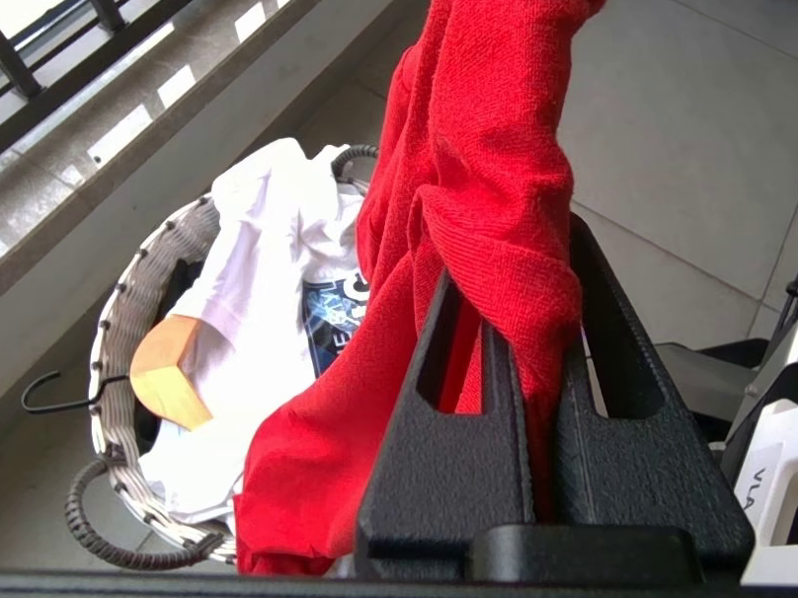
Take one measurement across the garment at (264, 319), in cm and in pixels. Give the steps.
Physical size ≈ 37.4 cm
Endpoints: (198, 521), (319, 153)
Size in the image = sqrt((319 - 198)^2 + (521 - 153)^2) = 387 px
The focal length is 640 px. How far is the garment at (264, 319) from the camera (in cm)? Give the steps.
Depth = focal length * physical size / size in the image = 640 * 37.4 / 387 = 61.9 cm
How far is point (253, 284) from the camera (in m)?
0.66
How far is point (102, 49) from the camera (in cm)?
77.3
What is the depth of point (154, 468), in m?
0.58
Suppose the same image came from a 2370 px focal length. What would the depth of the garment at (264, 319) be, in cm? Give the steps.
Depth = focal length * physical size / size in the image = 2370 * 37.4 / 387 = 229.0 cm
